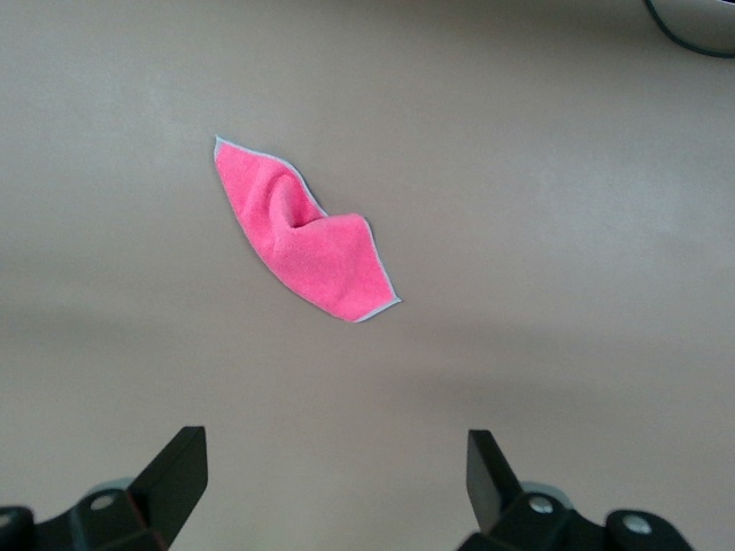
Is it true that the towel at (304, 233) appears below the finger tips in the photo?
No.
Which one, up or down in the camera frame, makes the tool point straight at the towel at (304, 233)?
Direction: up.
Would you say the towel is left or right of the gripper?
Going by the photo, left.
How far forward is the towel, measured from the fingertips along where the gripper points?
Close to 383 millimetres.
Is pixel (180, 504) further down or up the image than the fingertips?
In the image, pixel (180, 504) appears further down.
